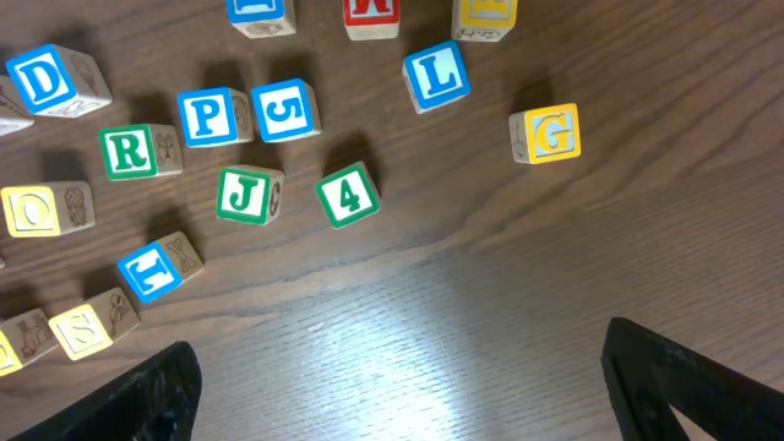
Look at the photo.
I'm trying to aim at the wooden block located at (543, 128) — tell me the sideways and up/down shift.
Translate 3.4 inches right and 1.0 inches up.

how far ahead of the gripper tips is the green-faced cube located at (251, 184) along its axis
About 5.6 inches along the axis.

how far ahead along the gripper direction is the wooden block located at (543, 128)
6.0 inches along the approach axis.

How far to the side of the end effector does the green-faced cube located at (251, 184) lie?
My estimate is 3.1 inches left.

